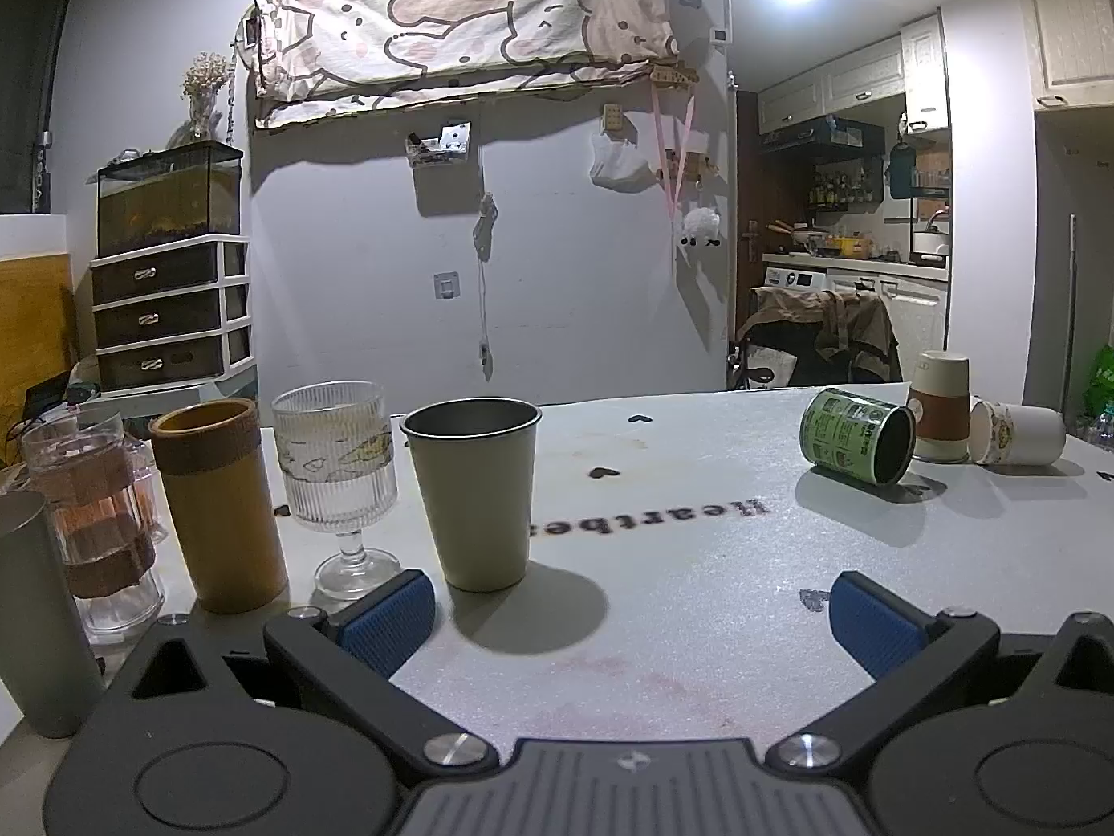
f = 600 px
Q1. If the upright beige metal cup at (477, 493) were moved to the other side of the bamboo cup at (217, 501), which way would it travel in the picture, right or left?
A1. left

Q2. Taking horizontal pixel position as a number rising toward the right, does the bamboo cup at (217, 501) score higher than the upright beige metal cup at (477, 493)?
A2. no

